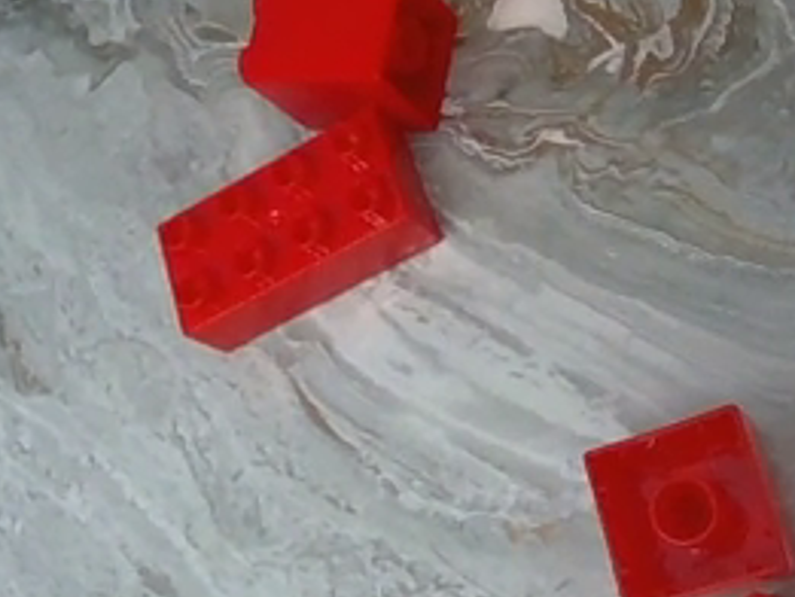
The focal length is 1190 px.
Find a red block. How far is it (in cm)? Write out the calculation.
Pixel: (327, 217)
Endpoints: (260, 172), (327, 299)
Span in pixels = √((327 − 260)² + (299 − 172)²) = 144 px
True span ≈ 3.4 cm
Distance from the camera = focal length × true span / span in pixels = 1190 × 3.4 / 144 = 28.1 cm
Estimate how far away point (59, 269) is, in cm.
32.7
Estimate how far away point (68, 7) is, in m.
0.358
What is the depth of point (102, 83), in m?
0.343
